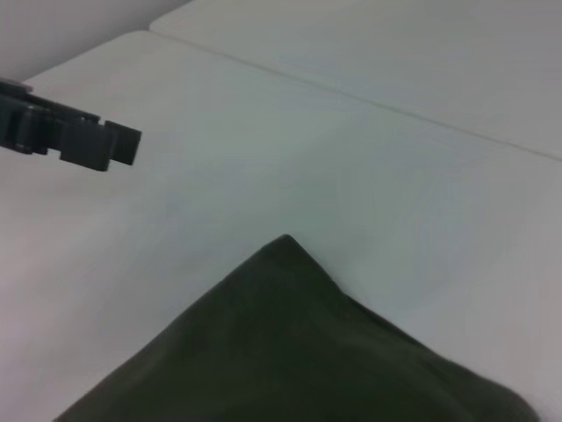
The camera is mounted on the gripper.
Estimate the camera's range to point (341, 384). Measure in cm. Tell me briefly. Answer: From where the picture was taken, point (341, 384) is about 25.8cm away.
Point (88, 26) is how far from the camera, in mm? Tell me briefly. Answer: Seen from the camera, point (88, 26) lies at a depth of 713mm.
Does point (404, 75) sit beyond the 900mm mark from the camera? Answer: no
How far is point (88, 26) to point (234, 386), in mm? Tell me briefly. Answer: Point (88, 26) and point (234, 386) are 604mm apart.
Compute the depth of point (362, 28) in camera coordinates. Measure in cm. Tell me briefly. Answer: The distance from the camera to point (362, 28) is 58.2cm.
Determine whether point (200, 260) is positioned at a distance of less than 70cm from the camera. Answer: yes
